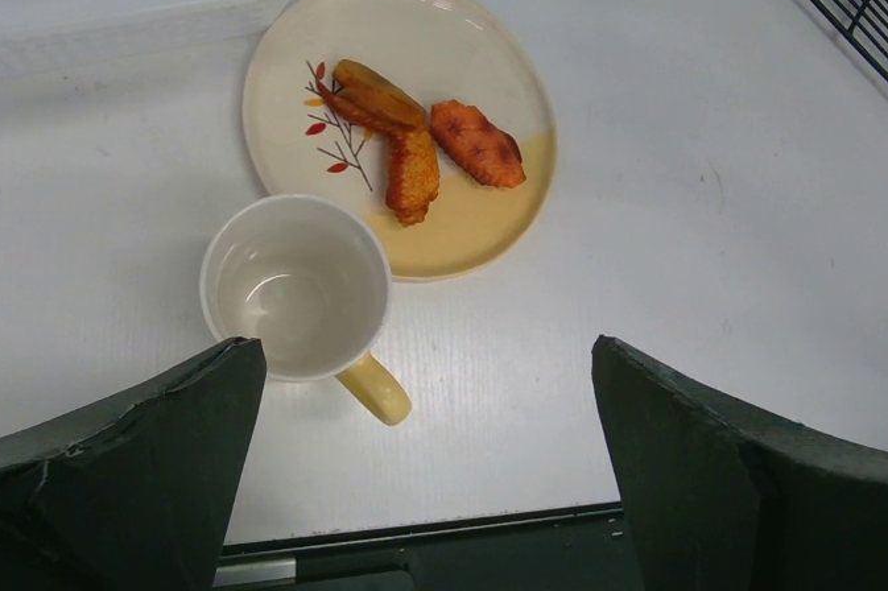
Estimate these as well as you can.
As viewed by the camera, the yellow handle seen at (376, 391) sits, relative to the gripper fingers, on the left.
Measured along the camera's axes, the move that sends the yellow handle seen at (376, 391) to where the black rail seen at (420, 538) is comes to 0.018m right, 0.104m down and 0.090m forward.
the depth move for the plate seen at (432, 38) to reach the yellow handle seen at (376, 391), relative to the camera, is closer
